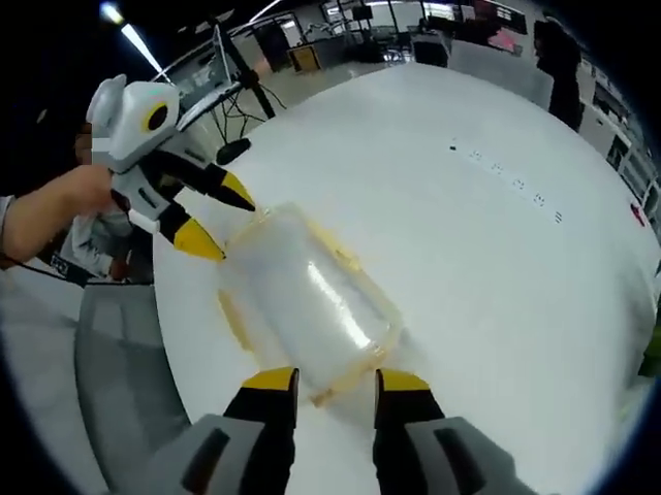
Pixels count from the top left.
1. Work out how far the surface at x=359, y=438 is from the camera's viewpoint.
~15.8 cm
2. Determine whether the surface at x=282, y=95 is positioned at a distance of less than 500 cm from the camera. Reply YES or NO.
YES
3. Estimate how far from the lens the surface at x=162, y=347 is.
~28.1 cm
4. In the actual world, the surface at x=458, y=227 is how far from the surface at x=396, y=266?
~9.5 cm
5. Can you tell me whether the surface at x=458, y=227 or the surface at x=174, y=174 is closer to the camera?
the surface at x=174, y=174
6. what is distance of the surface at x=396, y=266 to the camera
~23.0 cm
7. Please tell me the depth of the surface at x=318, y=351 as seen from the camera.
~21.1 cm
